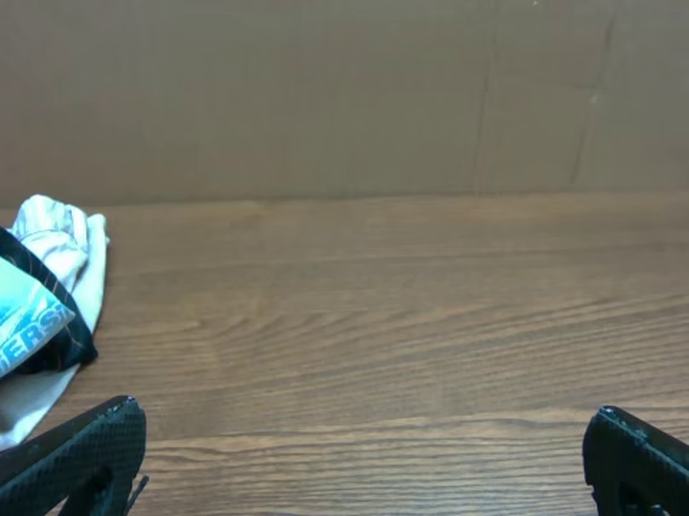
| nearer item, the brown cardboard wall at pixel column 338, row 99 vs the spot at column 151, row 377 | the spot at column 151, row 377 |
| nearer item, the spot at column 560, row 469 vs the spot at column 642, row 42 | the spot at column 560, row 469 |
| nearer item, the spot at column 617, row 284 vs the spot at column 385, row 220 | the spot at column 617, row 284 |
